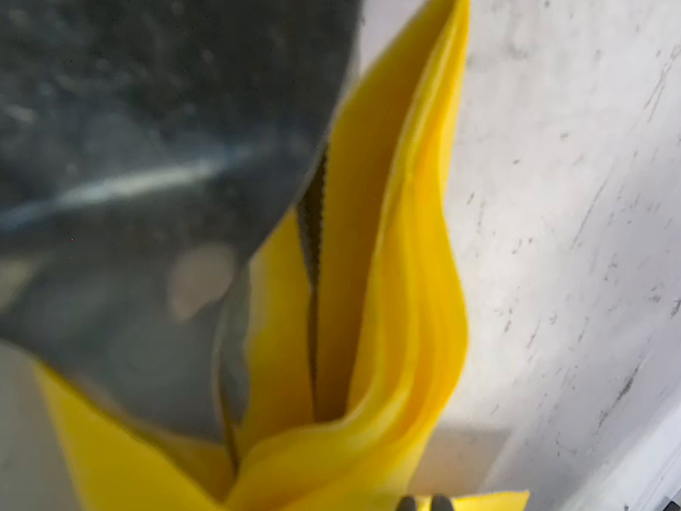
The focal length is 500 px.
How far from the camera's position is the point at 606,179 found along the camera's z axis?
0.116 m

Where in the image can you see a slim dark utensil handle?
(313, 242)

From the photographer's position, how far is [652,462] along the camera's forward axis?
30.5 centimetres

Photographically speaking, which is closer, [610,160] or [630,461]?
[610,160]

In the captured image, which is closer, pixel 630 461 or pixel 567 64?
pixel 567 64

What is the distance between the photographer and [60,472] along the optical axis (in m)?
0.069

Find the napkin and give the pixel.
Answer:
[404,233]

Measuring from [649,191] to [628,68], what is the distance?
47 millimetres

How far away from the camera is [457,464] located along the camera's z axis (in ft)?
0.433

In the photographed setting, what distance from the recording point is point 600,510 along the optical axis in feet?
0.873

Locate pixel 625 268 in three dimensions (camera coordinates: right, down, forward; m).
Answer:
(0.089, 0.004, 0.145)

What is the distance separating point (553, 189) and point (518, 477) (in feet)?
0.345

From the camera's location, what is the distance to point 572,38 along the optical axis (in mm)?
86

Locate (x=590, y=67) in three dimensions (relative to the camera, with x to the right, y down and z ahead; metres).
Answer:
(0.050, -0.035, 0.093)

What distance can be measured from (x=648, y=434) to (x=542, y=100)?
0.826ft

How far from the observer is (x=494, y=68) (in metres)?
0.079

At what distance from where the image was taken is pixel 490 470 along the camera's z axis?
14.7cm

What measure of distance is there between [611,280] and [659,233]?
0.090 ft
